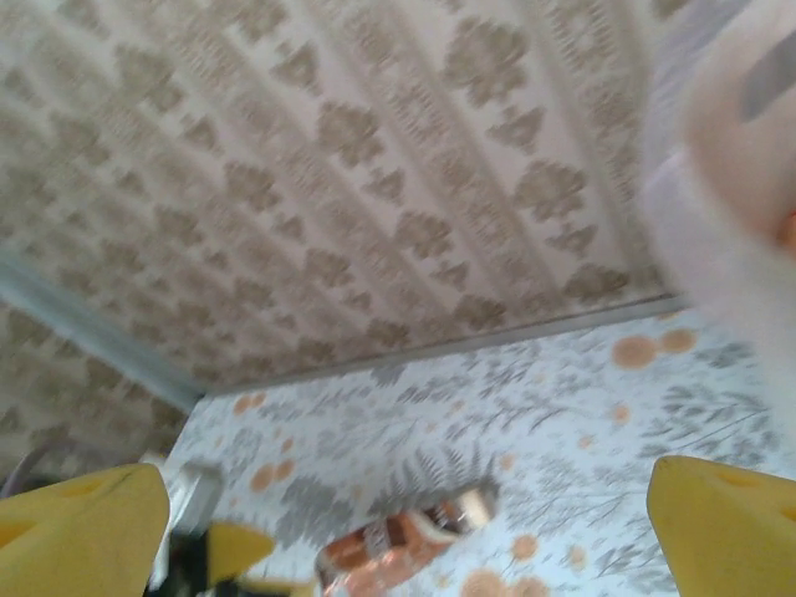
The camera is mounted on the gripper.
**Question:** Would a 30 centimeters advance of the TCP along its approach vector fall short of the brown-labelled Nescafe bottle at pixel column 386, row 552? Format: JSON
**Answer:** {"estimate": false}

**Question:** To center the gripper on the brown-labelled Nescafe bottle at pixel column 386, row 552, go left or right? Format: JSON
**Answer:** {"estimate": "left"}

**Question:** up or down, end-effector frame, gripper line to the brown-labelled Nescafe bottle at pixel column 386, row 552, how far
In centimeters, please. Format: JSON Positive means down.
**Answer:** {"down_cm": 31.1}

